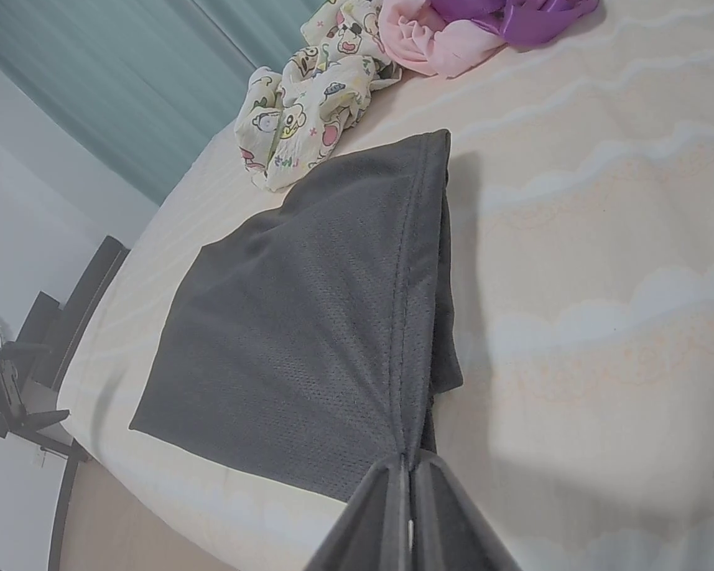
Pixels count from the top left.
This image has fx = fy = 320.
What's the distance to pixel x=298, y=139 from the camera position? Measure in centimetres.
Approximately 29.7 cm.
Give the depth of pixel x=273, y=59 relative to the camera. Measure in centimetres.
Approximately 148.4 cm.
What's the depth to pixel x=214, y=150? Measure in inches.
Approximately 43.8 in.
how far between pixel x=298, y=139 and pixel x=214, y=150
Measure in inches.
Approximately 39.7 in.
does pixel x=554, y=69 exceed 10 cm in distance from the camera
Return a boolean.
True
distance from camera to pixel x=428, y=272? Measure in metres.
Approximately 0.125 m.
